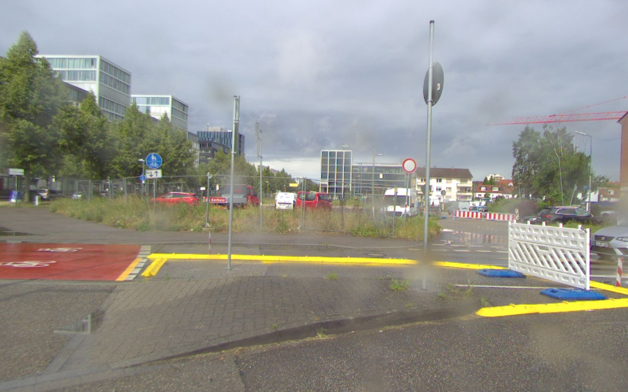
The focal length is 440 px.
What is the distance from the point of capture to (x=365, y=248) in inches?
657

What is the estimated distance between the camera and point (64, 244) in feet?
35.7

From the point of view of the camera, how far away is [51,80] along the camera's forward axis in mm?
41512

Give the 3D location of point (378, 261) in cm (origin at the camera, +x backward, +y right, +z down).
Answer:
(-1031, 152, 148)

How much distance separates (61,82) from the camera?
1572 inches

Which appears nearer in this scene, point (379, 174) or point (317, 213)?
point (317, 213)

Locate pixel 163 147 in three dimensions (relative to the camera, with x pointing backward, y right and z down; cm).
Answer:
(-6029, -2066, -643)

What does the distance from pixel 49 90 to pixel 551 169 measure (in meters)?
61.4

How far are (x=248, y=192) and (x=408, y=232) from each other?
22677mm

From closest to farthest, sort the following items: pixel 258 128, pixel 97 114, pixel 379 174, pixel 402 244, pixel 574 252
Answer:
pixel 574 252 < pixel 402 244 < pixel 258 128 < pixel 379 174 < pixel 97 114

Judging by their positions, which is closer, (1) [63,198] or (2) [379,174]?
(2) [379,174]

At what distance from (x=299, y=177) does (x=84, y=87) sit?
44.5 m

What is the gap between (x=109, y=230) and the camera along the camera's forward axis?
46.8 feet

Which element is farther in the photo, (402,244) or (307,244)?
(402,244)

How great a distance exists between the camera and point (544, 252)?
7959 millimetres

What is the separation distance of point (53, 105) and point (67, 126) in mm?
2680

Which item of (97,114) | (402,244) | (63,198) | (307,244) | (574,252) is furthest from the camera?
(97,114)

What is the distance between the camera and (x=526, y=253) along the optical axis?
8474 millimetres

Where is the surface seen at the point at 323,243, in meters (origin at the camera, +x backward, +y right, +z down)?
(-13.24, 0.29, 1.38)

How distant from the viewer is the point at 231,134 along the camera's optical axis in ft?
27.7

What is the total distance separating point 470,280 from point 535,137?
64288mm

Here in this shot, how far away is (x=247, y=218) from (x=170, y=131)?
56211 mm

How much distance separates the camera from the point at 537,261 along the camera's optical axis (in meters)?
8.20
